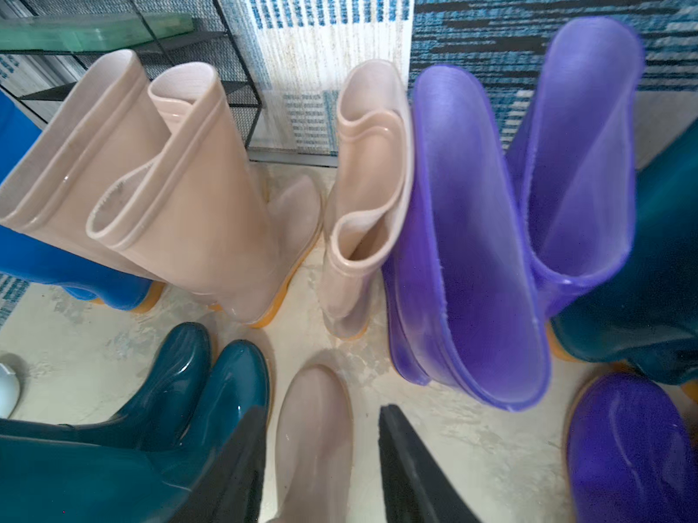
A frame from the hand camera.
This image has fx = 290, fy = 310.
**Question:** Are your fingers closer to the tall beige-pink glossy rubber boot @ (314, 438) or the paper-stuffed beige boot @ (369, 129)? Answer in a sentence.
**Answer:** The answer is the paper-stuffed beige boot.

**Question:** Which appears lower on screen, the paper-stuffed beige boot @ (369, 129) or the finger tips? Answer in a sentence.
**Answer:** The finger tips are lower in the photo.

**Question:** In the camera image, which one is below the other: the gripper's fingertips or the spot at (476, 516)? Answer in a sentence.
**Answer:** In the camera image, the spot at (476, 516) is below the gripper's fingertips.

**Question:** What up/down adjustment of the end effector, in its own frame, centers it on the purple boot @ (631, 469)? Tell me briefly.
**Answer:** Should be 17.9 cm down.

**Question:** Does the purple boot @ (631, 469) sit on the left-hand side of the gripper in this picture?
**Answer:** no

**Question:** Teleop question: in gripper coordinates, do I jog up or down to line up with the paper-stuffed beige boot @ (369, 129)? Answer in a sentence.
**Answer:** Move up.

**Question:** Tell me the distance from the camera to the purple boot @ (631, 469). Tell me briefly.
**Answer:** Depth: 25.6 cm.

